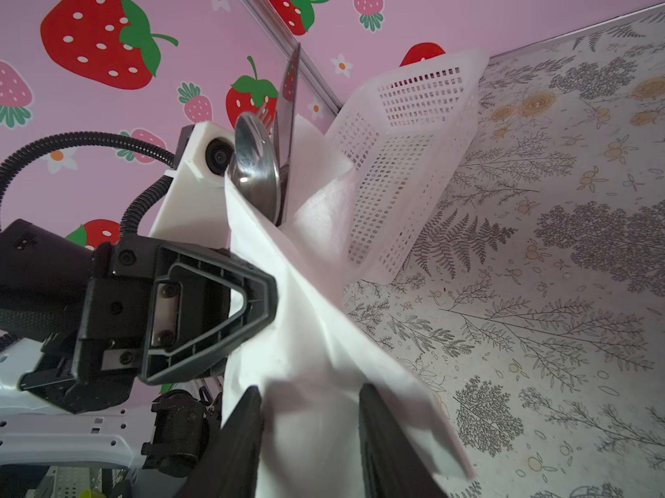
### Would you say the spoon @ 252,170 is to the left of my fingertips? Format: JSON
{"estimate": true}

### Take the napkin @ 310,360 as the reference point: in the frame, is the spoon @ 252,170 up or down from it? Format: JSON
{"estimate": "up"}

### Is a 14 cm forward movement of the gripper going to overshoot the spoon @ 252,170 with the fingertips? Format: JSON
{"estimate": true}

